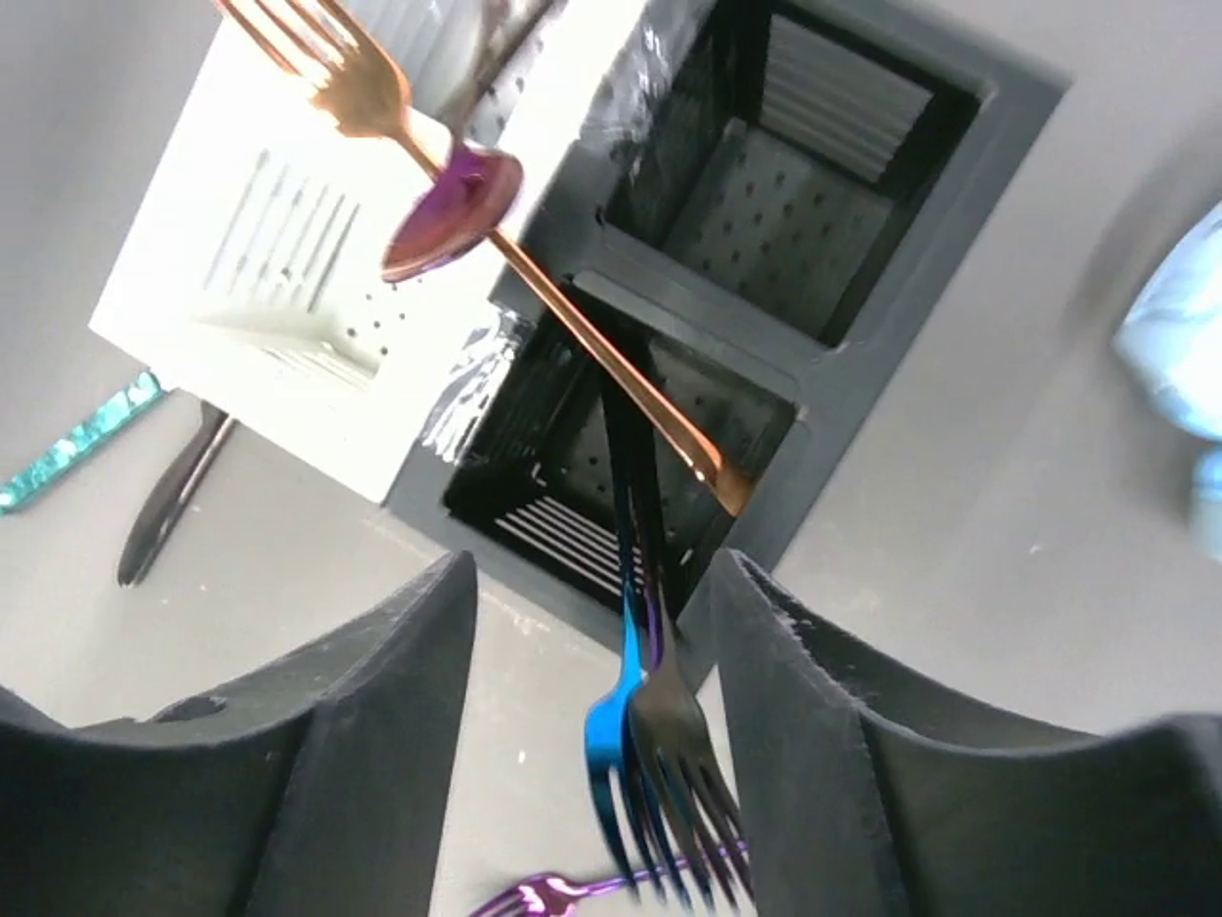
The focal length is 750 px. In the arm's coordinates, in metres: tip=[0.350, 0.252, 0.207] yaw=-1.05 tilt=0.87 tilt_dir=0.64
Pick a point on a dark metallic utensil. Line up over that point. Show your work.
Dark metallic utensil: pixel (180, 482)
Going straight down, the gripper lands at: (630, 529)
Gap right in the picture ≈ -0.236 m
Gap up in the picture ≈ 0.007 m
Picture right, in the arm's axes = (cos(yaw), sin(yaw)) = (cos(-1.05), sin(-1.05)) = (0.498, -0.867)
Picture up, in the arm's axes = (-sin(yaw), cos(yaw)) = (0.867, 0.498)
Move = gap right * picture right + gap up * picture up = -0.236 * (0.498, -0.867) + 0.007 * (0.867, 0.498) = (-0.111, 0.208) m
Target = tip + move = (0.350, 0.252) + (-0.111, 0.208) = (0.239, 0.460) m
Distance to move = sqrt((-0.111)^2 + 0.208^2) = 0.236 m
Lined up to begin with (within 0.02 m)? 0.236 >= 0.02, so no
